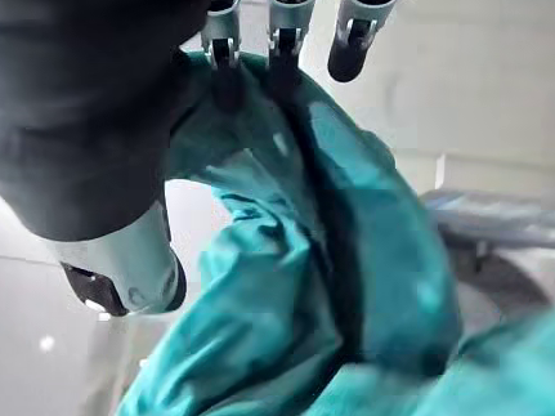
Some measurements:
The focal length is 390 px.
- Estimate the distance from the camera to pixel <353, 48>. A rough figure will do.
- 13 centimeters
- Please tell me the depth of pixel <406, 240> as seen from the camera. A rough figure will do.
- 13 centimeters
- Say the depth of pixel <411, 325>. A rough figure will do.
- 14 centimeters
- Estimate how far from the lens pixel <278, 111> is. A rough figure will do.
- 13 centimeters
- Give an estimate of the distance between pixel <322, 228> and pixel <410, 291>. A rough figure will do.
- 3 centimeters
